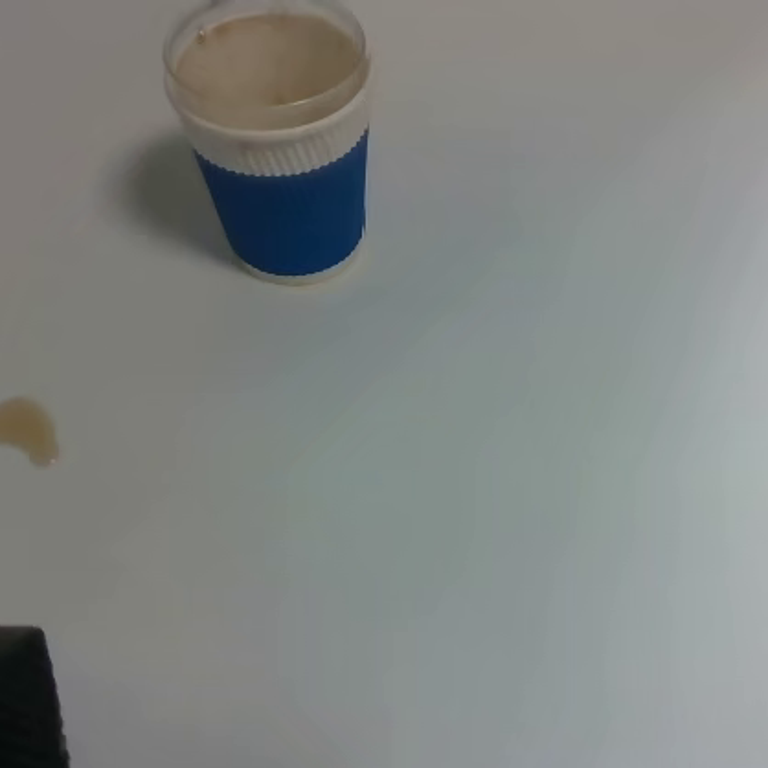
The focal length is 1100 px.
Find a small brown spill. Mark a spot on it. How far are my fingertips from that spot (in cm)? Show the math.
Where the fingertips would meet: pixel (539, 731), depth ≈ 12.0 cm
Small brown spill: pixel (22, 429), depth ≈ 41.0 cm
Forward = object depth - fingertip depth = 41.0 - 12.0 = 29.0 cm
Right of the fingertips ≈ -17.8 cm
Down from the fingertips ≈ -3.8 cm
Straight-line distance = sqrt(forward^2 + right^2 + down^2) = sqrt(29.0^2 + (-17.8)^2 + (-3.8)^2) = 34.2 cm
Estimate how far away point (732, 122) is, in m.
0.54
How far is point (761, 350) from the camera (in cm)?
44.5
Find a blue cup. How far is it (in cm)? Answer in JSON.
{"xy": [274, 157], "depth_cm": 40.1}
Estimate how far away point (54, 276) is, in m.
0.46
